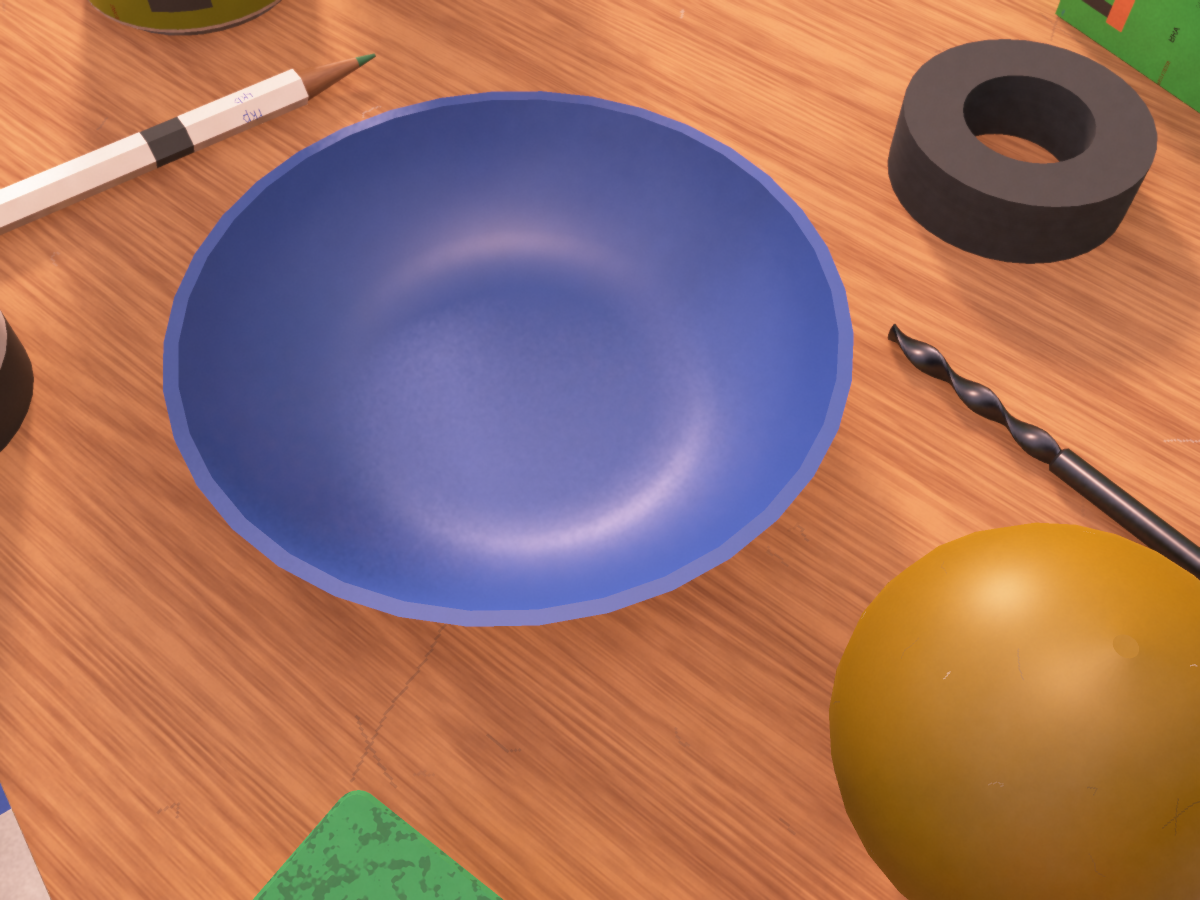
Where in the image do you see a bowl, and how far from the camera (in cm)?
[508, 358], 26.3 cm

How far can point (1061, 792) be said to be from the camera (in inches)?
6.03

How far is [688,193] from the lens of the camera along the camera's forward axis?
0.27 meters

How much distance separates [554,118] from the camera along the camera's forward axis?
27.7cm

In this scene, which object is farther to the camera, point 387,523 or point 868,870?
point 387,523

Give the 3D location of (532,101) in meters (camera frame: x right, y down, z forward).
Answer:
(-0.016, -0.082, 0.276)

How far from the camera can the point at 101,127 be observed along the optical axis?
0.31m

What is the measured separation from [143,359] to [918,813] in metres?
0.19

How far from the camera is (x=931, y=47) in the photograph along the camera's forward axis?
332 millimetres

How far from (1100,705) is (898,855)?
0.04 meters

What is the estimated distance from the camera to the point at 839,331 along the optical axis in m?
0.24

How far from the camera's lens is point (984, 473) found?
25.2 cm

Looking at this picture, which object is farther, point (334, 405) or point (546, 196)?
point (546, 196)

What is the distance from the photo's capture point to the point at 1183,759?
15.2 centimetres

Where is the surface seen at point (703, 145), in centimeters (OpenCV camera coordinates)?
(2.4, -6.9, 26.8)

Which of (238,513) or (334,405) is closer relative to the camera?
(238,513)

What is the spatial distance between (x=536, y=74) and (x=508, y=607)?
0.578 feet

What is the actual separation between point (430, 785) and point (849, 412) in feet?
0.39
